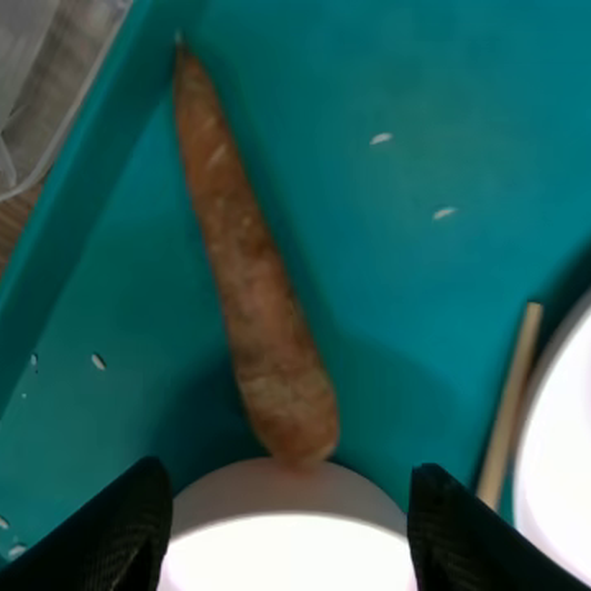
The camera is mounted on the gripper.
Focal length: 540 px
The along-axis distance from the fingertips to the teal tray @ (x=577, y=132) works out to 9.8 cm.
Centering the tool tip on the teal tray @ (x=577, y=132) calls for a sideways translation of 8.8 cm right.
